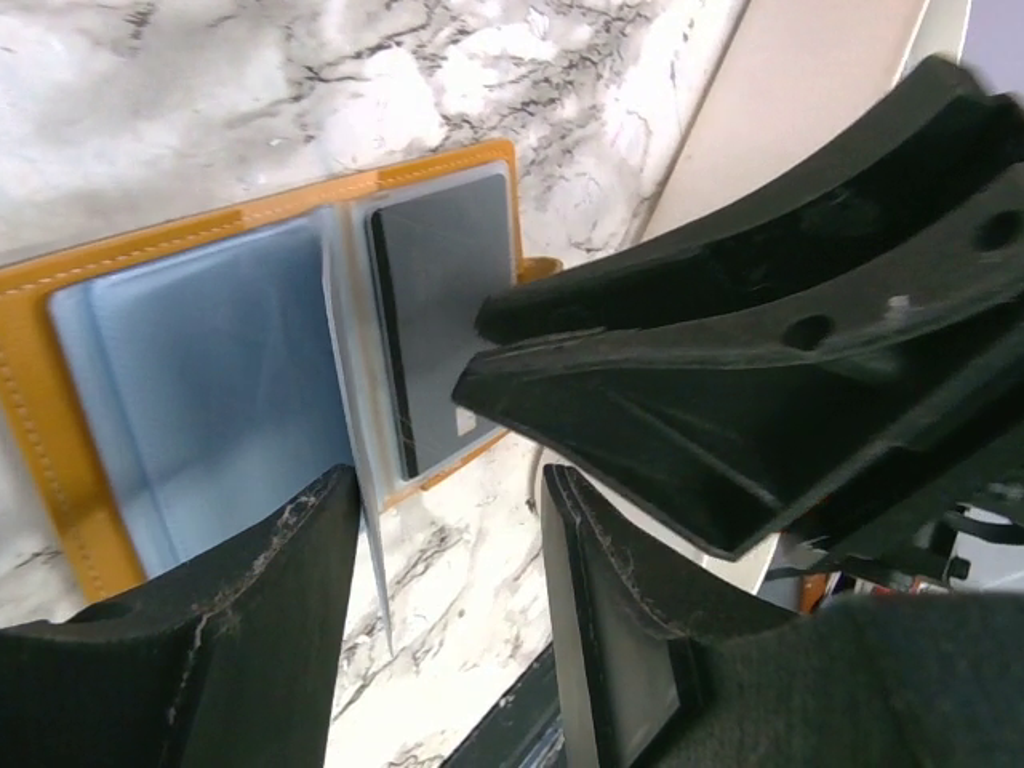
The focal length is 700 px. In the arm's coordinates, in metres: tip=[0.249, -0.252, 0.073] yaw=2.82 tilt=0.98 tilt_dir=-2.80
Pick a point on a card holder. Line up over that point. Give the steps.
Card holder: at (184, 340)
Where the gripper would land: (302, 421)
Error right in the image ≈ -0.029 m
Error up in the image ≈ 0.028 m
Image right, in the arm's axes = (cos(yaw), sin(yaw)) = (cos(2.82), sin(2.82)) = (-0.949, 0.316)
Image up, in the arm's axes = (-sin(yaw), cos(yaw)) = (-0.316, -0.949)
Move = error right * image right + error up * image up = -0.029 * (-0.949, 0.316) + 0.028 * (-0.316, -0.949) = (0.019, -0.036) m
Goal = tip + move = (0.249, -0.252) + (0.019, -0.036) = (0.268, -0.288) m
Length of the move = sqrt(0.019^2 + (-0.036)^2) = 0.041 m
Already lined up (within 0.02 m)? 0.041 >= 0.02, so no
